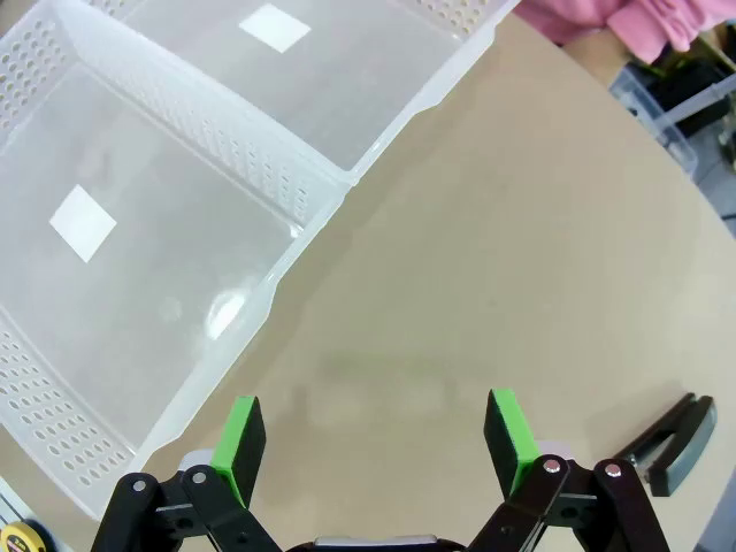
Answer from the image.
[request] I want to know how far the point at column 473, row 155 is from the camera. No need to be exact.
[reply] 0.29 m.
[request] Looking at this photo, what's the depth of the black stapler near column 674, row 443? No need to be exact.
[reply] 0.25 m.
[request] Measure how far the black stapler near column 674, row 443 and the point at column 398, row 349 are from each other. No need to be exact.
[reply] 0.23 m.
